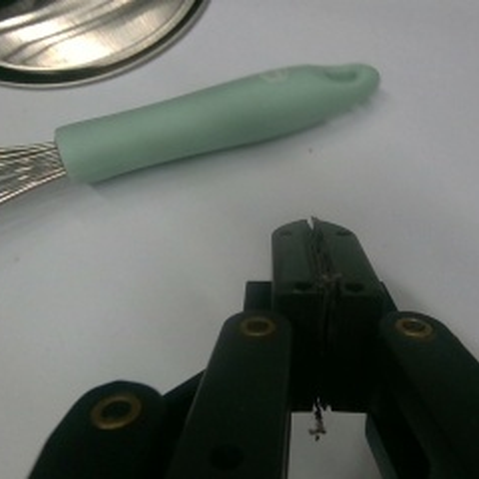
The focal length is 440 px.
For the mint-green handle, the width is 0.9 inches.
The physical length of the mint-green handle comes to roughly 5.1 inches.
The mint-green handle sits 6.6 inches from the camera.
